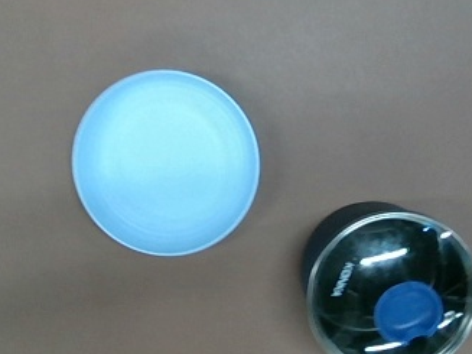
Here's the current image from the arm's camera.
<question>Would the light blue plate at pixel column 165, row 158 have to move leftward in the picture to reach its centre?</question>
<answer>no</answer>
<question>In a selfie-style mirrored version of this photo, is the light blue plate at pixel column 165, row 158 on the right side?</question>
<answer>yes</answer>
